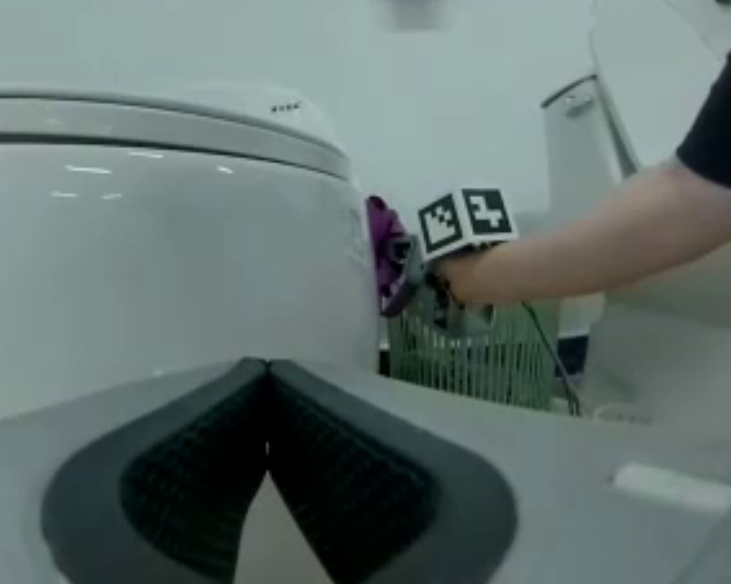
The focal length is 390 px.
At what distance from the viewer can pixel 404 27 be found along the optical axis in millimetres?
832

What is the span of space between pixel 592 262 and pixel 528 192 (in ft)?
2.127

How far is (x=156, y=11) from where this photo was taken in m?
0.758

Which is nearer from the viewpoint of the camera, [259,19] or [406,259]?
[406,259]

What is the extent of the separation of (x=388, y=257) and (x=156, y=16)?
35.84 inches

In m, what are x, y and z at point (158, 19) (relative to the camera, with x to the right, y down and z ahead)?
(-0.537, -0.715, 0.764)

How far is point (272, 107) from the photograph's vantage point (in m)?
0.540

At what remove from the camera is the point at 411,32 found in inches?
32.94

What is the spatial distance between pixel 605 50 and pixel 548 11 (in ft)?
1.495

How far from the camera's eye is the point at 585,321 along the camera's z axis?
0.929m

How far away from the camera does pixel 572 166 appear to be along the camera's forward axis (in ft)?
2.150

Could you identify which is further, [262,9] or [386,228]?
[262,9]

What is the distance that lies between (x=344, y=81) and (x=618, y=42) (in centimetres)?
58.9

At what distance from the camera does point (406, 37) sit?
838mm

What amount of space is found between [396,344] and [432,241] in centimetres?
31.6

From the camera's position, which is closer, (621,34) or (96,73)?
(621,34)

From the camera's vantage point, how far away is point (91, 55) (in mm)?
761

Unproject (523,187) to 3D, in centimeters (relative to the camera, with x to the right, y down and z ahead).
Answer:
(38.7, -23.3, 92.5)

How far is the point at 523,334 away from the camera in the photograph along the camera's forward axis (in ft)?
2.115

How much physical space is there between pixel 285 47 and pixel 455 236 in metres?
0.730

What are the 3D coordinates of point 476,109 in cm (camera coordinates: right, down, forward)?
(28.6, -42.2, 88.5)
